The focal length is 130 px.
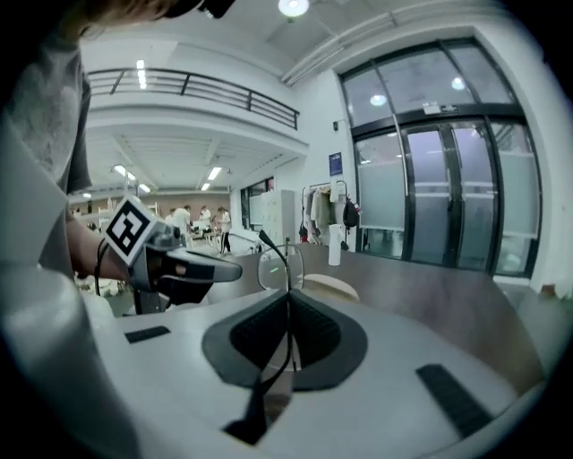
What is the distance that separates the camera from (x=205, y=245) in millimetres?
4916

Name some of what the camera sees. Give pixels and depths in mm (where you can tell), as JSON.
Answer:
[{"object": "thin-framed glasses", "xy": [273, 267]}, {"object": "case", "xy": [333, 287], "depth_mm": 305}]

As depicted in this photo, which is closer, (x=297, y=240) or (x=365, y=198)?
(x=365, y=198)

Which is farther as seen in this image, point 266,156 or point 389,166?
point 266,156

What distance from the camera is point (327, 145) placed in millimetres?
2573

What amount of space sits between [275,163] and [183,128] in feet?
9.181

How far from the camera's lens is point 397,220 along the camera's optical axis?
6.473 feet

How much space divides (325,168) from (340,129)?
85.3 centimetres

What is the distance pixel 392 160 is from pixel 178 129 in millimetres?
3510

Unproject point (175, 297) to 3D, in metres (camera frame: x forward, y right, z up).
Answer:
(0.142, -0.153, -0.100)

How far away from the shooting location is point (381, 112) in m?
1.798

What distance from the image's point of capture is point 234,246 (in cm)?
461.0

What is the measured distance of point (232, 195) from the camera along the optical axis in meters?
6.003

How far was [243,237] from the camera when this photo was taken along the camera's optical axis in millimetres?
5902

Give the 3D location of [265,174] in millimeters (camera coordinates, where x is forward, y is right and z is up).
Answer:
(4546, -761, 1768)

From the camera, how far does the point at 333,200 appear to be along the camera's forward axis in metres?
2.311

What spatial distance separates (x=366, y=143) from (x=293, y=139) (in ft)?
5.003

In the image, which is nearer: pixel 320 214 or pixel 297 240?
pixel 320 214
